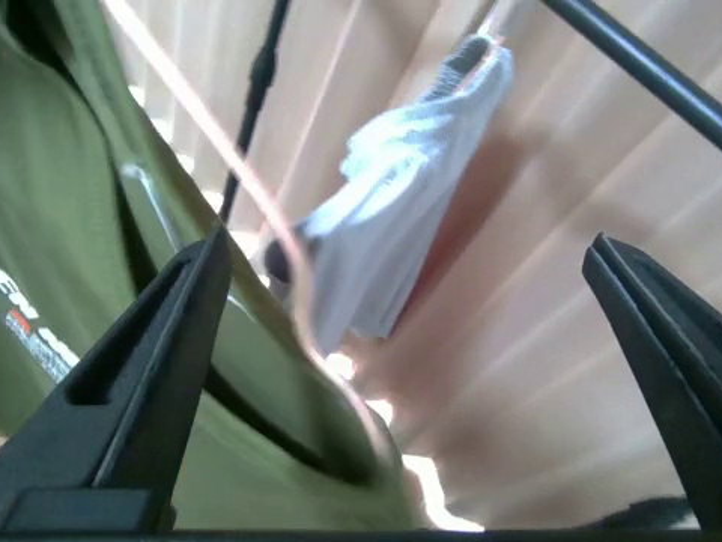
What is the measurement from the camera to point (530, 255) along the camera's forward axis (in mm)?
744

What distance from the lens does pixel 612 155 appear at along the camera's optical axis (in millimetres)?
591

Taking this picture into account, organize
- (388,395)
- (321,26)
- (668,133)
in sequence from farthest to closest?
(388,395) → (321,26) → (668,133)

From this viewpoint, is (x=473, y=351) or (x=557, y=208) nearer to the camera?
(x=557, y=208)

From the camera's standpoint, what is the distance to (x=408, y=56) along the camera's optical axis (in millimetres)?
713

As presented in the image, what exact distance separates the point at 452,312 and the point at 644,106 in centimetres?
49.0

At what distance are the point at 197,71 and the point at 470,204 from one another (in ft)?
2.202

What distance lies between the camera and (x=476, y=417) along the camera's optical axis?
1.043m

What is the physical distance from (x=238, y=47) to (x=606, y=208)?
0.707 meters

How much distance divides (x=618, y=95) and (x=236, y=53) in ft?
2.251

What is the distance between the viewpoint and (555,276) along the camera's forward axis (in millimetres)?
733

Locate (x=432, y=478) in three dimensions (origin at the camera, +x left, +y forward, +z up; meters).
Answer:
(-0.186, 1.266, -0.541)

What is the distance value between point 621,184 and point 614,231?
0.224 feet

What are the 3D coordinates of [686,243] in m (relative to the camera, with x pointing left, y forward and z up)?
(-0.402, 0.587, 0.034)

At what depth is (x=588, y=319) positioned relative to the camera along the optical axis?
731 millimetres

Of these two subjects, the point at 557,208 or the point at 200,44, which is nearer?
the point at 557,208

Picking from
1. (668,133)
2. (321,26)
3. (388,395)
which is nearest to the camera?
(668,133)

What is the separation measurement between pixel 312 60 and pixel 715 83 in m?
0.594

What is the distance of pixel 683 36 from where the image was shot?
48.6cm

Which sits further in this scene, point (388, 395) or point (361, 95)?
point (388, 395)

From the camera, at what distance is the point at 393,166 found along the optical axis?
1.255 ft

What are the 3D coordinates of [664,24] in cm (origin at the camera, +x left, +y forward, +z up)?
(-31.4, 49.1, 25.5)

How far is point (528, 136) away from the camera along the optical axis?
64.9 cm
